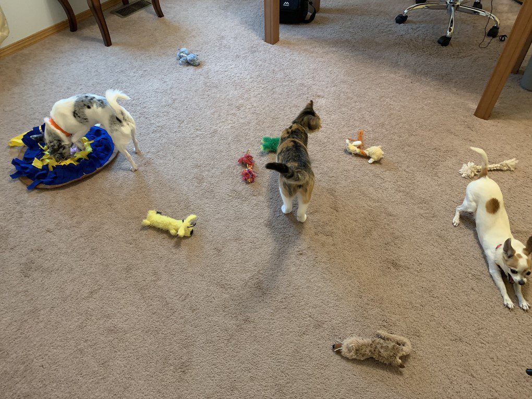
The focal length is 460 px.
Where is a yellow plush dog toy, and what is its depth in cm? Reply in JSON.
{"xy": [170, 223], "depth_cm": 168.1}
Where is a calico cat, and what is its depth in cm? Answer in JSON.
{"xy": [296, 161], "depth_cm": 155.4}
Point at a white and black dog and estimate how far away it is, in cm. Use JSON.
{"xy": [85, 117], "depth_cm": 177.5}
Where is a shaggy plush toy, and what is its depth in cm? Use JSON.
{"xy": [376, 348], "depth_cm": 137.4}
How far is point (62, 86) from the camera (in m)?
2.345
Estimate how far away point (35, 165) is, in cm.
188.0
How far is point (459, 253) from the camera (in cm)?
163.4
